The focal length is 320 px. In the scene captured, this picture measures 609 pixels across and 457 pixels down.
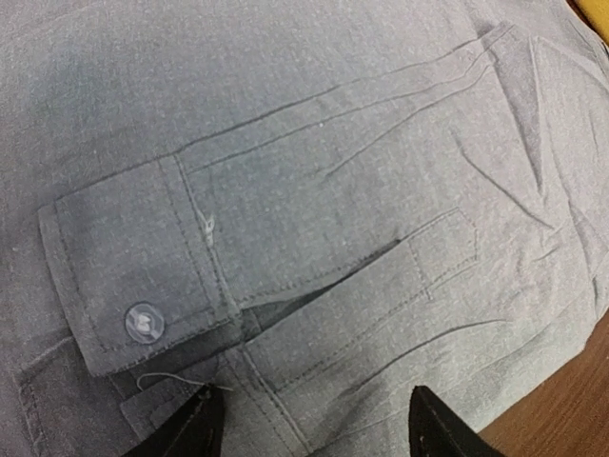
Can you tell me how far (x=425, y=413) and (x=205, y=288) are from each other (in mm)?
81

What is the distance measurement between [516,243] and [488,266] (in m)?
0.023

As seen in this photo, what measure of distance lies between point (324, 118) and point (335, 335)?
85mm

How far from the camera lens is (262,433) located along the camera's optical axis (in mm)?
102

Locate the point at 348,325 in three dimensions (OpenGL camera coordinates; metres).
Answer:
(0.013, -0.032, -0.115)

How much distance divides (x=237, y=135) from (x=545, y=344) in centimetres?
18.6

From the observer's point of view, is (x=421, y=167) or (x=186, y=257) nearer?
(x=186, y=257)

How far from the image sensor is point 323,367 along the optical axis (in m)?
0.112

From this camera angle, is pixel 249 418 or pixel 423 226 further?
pixel 423 226

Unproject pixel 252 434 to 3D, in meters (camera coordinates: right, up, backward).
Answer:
(-0.022, -0.072, -0.101)

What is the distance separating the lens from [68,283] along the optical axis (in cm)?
9.3

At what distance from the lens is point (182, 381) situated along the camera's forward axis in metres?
0.099

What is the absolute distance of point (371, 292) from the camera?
119 mm

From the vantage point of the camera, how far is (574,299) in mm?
149

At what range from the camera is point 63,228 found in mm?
96

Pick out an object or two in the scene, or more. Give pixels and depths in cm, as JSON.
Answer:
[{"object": "buttoned cuff", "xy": [133, 286], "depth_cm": 9.9}]

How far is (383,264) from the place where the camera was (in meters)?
0.121
